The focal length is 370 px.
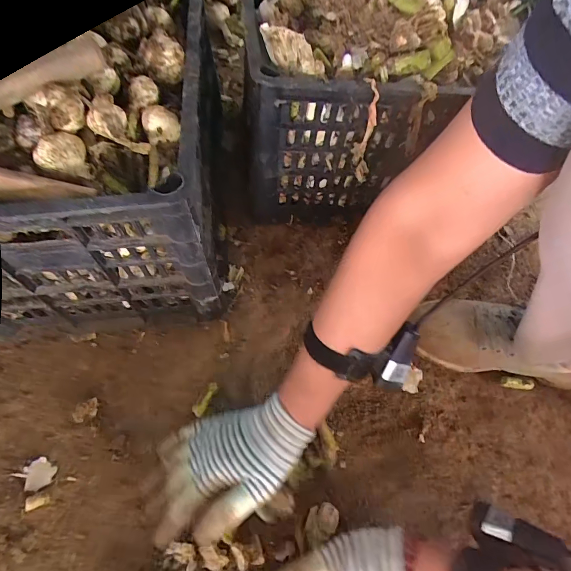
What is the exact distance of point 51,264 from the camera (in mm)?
355

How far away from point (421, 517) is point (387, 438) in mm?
82

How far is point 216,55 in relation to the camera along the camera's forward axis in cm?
77.4

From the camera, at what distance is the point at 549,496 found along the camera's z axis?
1.360 feet

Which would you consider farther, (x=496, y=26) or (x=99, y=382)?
(x=496, y=26)

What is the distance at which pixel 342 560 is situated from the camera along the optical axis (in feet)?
1.023

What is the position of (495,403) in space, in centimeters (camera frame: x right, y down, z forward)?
(26.3, 14.7, 46.6)

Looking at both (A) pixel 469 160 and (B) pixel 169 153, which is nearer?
(A) pixel 469 160

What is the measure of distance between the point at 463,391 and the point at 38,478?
19.37 inches

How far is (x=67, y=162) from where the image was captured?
31.3 centimetres

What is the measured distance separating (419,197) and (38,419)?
46.1cm

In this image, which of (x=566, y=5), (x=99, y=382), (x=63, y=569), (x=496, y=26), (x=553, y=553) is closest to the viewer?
(x=566, y=5)

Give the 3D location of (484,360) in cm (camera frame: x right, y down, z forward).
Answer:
(24.0, 9.0, 44.8)

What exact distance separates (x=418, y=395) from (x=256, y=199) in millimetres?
340

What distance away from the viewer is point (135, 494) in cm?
38.5

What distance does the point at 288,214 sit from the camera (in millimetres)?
564

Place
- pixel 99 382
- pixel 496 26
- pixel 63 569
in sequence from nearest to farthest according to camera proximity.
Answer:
1. pixel 63 569
2. pixel 99 382
3. pixel 496 26

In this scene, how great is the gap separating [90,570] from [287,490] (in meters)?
0.197

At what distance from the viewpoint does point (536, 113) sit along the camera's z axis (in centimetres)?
20.0

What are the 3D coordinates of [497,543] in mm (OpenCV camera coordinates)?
(172, 209, 302)

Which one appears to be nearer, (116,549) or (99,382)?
(116,549)

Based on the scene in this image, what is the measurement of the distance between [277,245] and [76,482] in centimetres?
37.8

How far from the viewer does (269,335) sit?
1.592 feet
